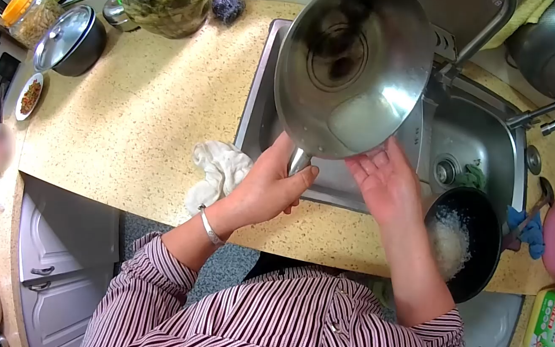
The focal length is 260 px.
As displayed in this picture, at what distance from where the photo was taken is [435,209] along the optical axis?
0.461m

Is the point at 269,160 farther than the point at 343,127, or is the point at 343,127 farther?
the point at 343,127

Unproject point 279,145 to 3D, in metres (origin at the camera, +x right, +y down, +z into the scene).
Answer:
(0.002, -0.033, 0.313)

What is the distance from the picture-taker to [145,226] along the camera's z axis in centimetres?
127.2

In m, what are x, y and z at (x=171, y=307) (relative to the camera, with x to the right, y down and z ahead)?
(-0.141, 0.174, 0.291)

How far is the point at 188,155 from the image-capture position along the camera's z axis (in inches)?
19.69

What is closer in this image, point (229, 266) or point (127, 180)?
point (127, 180)

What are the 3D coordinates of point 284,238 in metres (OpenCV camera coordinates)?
(0.013, 0.119, 0.467)

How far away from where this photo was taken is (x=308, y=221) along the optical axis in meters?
0.471

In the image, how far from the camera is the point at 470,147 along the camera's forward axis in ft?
2.100

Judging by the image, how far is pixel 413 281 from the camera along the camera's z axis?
281 mm

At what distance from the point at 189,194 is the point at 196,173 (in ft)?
0.147

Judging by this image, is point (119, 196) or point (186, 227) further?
point (119, 196)

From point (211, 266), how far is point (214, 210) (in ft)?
3.282

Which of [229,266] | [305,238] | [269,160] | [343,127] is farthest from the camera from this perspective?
[229,266]

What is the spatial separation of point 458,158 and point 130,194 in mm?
885

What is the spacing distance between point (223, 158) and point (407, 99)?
0.330 m

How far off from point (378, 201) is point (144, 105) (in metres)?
0.521

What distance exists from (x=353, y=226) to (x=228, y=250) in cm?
88.7

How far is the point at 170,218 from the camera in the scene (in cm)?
48.0

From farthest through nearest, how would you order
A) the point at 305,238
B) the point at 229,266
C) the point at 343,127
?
the point at 229,266 > the point at 305,238 > the point at 343,127

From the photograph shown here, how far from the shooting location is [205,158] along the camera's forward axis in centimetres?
47.4

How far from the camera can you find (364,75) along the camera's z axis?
1.147 feet
